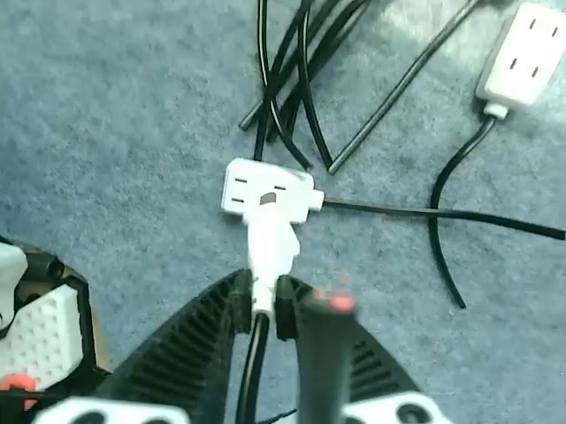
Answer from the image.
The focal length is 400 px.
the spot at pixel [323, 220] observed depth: 23.9 cm
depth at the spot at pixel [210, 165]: 23.8 cm
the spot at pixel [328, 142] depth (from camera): 23.3 cm
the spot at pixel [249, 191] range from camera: 21.8 cm
